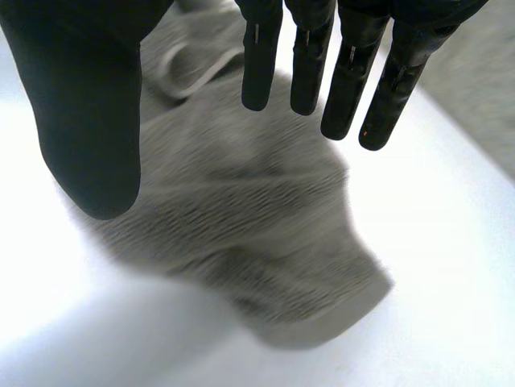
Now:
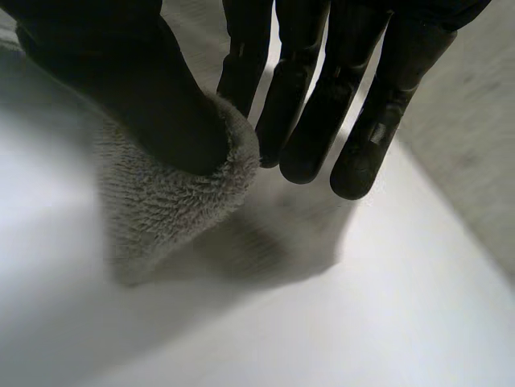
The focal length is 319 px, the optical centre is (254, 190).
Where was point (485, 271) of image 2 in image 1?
out of view
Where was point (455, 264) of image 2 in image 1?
[510, 226]
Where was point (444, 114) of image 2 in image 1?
[489, 76]
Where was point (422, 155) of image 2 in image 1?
[469, 121]
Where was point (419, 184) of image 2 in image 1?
[467, 150]
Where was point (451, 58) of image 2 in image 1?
[494, 17]
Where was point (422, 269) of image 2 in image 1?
[474, 233]
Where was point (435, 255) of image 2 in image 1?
[488, 219]
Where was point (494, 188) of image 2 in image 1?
out of view
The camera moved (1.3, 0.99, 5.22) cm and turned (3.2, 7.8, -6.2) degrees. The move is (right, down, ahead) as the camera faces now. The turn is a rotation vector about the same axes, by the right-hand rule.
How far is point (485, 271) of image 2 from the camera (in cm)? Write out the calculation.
Same point in image 1: out of view, so can't triangulate
Depth by eye ≈ 50.8 cm
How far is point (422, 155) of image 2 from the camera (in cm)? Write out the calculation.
Same point in image 1: (469, 121)
Lens distortion: small
Corrected for the turn = (469, 121) rotated by (-3.2, -7.8, 6.2) degrees = (414, 163)
Disparity in x = 414 - 422 = -8 px, too small to triangulate
Depth by eye ≈ 59.3 cm
